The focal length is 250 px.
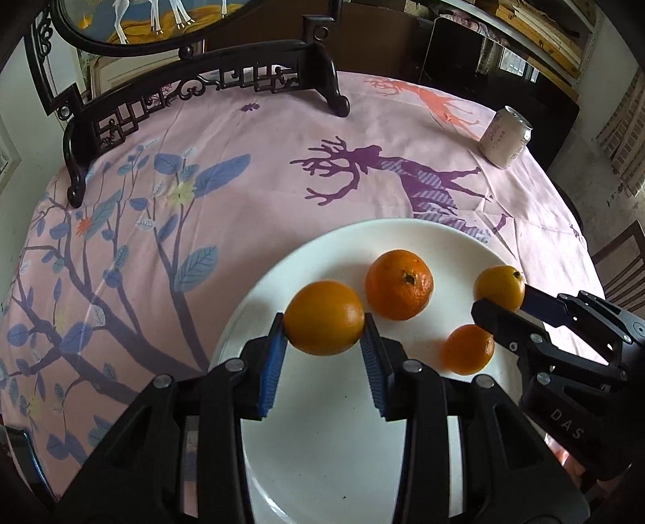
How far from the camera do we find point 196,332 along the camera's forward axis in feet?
0.484

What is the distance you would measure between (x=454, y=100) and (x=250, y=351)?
57.9 cm

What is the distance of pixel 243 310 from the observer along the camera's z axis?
0.410ft

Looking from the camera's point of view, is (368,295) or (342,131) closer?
(368,295)

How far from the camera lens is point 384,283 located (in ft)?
0.457

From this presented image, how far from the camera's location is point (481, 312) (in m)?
0.122

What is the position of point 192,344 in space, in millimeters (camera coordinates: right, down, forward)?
(-88, 60, 143)

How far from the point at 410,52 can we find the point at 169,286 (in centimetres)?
106.3

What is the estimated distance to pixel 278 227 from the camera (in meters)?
0.189

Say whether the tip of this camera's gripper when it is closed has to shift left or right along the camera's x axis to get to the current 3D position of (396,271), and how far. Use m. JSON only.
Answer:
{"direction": "right", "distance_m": 0.043}

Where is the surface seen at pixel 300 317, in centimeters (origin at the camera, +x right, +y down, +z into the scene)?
(-1.0, 2.6, 10.4)

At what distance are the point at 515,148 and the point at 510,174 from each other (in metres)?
0.047

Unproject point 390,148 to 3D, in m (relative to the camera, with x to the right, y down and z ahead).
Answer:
(0.080, -0.127, 0.266)

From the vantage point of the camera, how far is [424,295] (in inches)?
5.45

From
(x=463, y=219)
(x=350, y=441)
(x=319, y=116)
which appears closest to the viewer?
(x=350, y=441)

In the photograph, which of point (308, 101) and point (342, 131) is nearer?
point (342, 131)

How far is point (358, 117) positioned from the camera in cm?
29.6

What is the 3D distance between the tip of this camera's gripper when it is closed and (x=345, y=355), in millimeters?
35

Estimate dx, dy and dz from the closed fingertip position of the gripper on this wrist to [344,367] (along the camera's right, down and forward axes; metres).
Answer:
(0.014, 0.035, 0.012)

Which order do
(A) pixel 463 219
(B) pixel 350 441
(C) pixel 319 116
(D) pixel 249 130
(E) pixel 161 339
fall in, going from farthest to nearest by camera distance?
(C) pixel 319 116 → (D) pixel 249 130 → (A) pixel 463 219 → (E) pixel 161 339 → (B) pixel 350 441

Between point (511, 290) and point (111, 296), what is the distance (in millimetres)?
289

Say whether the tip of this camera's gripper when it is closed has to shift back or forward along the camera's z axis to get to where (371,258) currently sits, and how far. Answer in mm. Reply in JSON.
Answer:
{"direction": "forward", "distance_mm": 34}

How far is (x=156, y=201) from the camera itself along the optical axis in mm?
194

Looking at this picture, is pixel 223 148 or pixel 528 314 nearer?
pixel 528 314

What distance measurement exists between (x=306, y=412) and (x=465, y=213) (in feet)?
0.750

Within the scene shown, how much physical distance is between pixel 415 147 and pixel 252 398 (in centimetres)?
30.6

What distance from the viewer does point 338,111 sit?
0.289 metres
